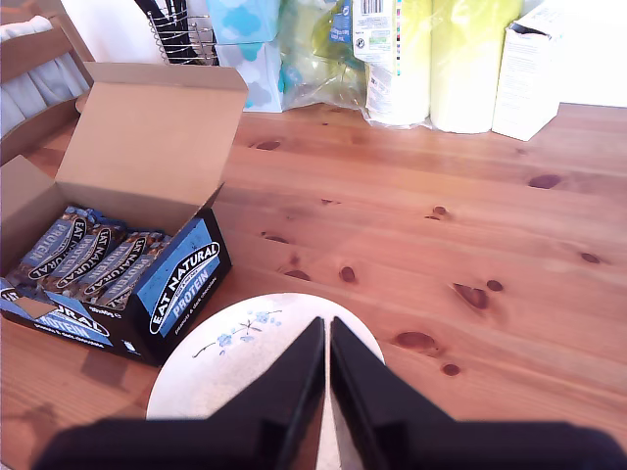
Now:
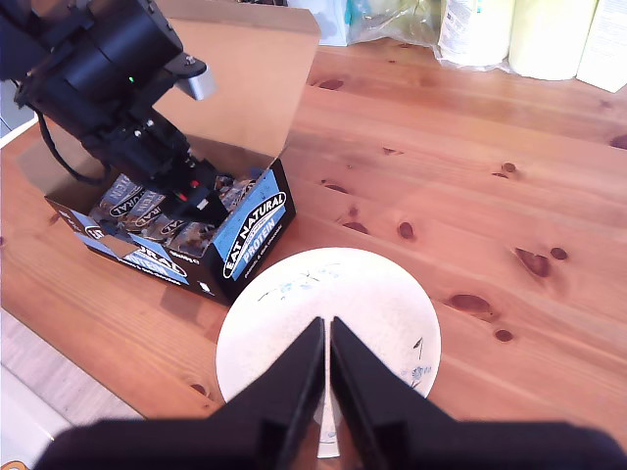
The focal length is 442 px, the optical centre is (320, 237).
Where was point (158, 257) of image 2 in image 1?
[77, 316]
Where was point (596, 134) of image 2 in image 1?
[515, 177]
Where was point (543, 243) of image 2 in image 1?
[478, 277]
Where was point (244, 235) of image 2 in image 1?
[173, 287]
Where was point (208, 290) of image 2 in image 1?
[133, 349]
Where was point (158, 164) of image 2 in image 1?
moved
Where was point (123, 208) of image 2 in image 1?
[44, 270]
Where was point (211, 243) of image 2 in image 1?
[134, 294]
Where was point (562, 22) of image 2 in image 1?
[473, 81]
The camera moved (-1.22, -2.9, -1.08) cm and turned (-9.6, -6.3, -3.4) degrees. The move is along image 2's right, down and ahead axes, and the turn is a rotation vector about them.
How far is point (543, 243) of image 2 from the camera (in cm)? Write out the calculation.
Match in image 1: (478, 277)
Lens distortion: small
Without the rotation = (478, 277) rotated by (9.6, 6.3, 3.4) degrees = (534, 214)
Parallax in y = 214 - 243 = -29 px
Pixels from centre = 214 - 237 = -23 px
Depth = (focal length * move down - pixels from centre * move ahead) / parallax = (442 * (-2.9) - (-23) * (-1.08)) / (-29) = (-1281.8 - 24.84) / (-29) = -1306.64 / (-29) = 45.1 cm
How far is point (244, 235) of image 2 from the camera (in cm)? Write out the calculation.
Match in image 1: (173, 287)
Lens distortion: small
Without the rotation = (173, 287) rotated by (9.6, 6.3, 3.4) degrees = (225, 205)
Parallax in y = 205 - 235 = -30 px
Pixels from centre = 205 - 237 = -32 px
Depth = (focal length * move down - pixels from centre * move ahead) / parallax = (442 * (-2.9) - (-32) * (-1.08)) / (-30) = (-1281.8 - 34.56) / (-30) = -1316.36 / (-30) = 43.9 cm
